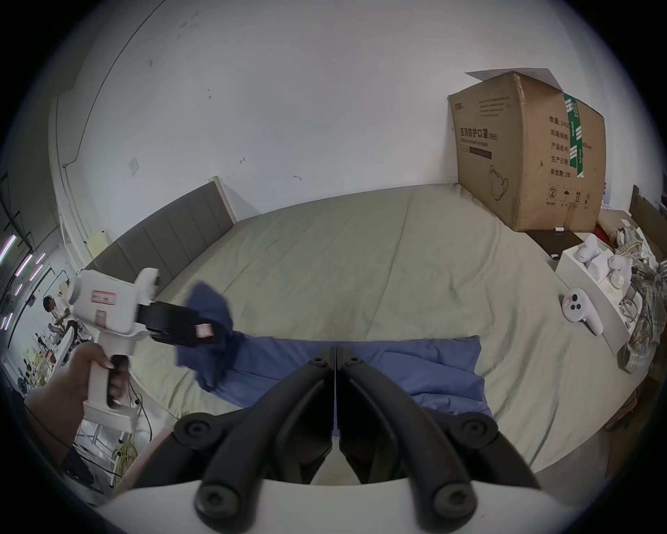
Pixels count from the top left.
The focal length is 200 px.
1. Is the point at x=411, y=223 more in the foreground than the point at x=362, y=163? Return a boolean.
True
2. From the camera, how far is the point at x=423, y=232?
The point at x=423, y=232 sits about 21.7 inches away.
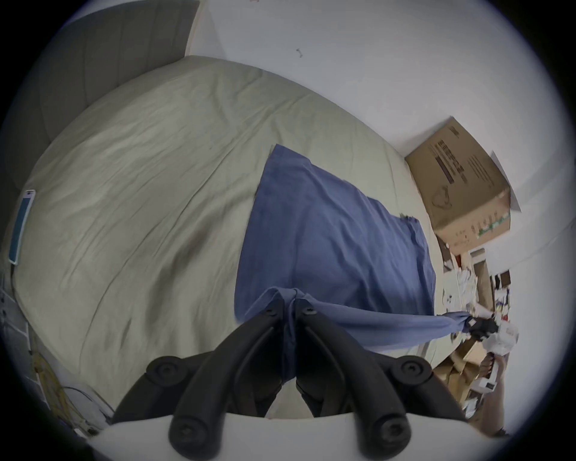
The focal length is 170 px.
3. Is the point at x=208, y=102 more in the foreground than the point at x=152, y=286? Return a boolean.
False
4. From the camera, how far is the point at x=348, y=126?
The point at x=348, y=126 sits about 24.6 inches away.
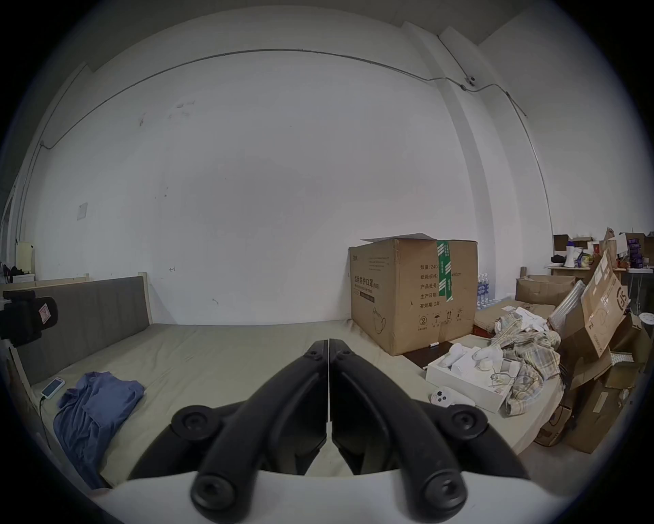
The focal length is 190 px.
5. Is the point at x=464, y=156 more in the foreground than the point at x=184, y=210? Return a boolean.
False
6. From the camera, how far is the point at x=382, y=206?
The point at x=382, y=206 sits about 53.7 inches away.
